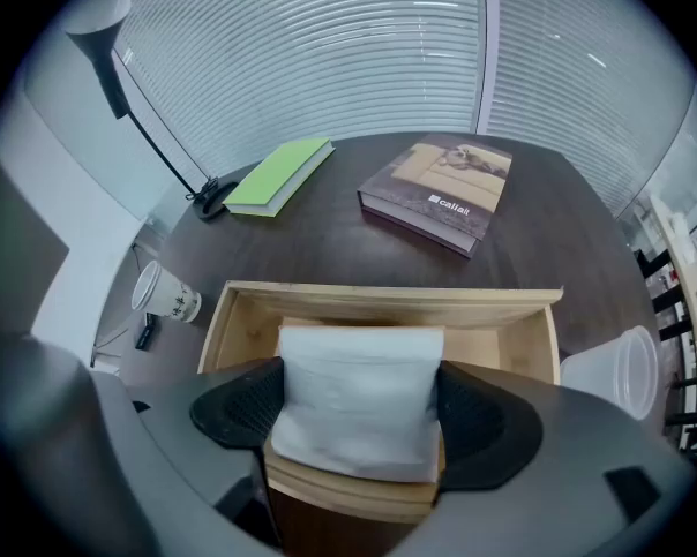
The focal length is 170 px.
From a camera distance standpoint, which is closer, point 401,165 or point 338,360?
point 338,360

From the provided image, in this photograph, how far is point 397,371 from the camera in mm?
70

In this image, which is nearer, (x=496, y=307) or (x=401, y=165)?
(x=496, y=307)

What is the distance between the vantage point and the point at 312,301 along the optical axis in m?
0.119

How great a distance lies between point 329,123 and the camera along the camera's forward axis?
1.450ft

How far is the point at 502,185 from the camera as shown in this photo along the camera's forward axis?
16.8cm

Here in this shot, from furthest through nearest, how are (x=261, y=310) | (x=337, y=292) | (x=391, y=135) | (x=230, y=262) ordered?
1. (x=391, y=135)
2. (x=230, y=262)
3. (x=261, y=310)
4. (x=337, y=292)

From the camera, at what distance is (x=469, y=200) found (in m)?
0.169

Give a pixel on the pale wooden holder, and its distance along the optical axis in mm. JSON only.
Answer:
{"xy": [380, 295], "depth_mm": 93}

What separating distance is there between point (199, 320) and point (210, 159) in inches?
29.58

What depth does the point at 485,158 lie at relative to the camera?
19.8 cm

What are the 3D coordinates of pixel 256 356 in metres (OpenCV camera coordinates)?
(-0.087, 0.074, 0.148)

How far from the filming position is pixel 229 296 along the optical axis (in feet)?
0.404

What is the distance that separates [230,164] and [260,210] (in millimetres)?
579

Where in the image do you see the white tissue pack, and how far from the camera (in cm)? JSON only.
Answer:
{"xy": [357, 400], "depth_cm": 7.1}

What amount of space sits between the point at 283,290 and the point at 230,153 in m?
0.796

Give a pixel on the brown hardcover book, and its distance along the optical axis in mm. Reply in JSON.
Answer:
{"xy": [440, 193], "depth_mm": 183}

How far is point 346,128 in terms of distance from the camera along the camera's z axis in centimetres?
45.1

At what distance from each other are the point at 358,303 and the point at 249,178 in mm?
412

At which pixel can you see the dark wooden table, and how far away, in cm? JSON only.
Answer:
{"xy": [334, 239], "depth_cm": 22.9}

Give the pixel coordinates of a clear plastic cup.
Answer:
[611,373]

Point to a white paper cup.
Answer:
[160, 293]

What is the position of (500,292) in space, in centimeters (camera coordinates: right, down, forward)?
(8.2, 0.8, 7.6)
